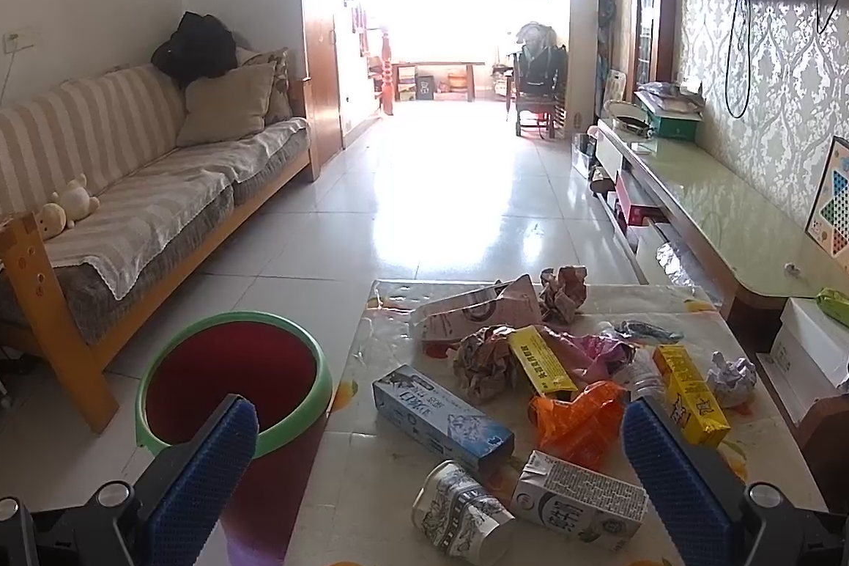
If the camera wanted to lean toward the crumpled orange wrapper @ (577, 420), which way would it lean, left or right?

Right

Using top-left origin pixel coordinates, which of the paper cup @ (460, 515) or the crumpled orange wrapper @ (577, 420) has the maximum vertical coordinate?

The paper cup

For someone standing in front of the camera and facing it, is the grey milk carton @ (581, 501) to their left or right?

Left

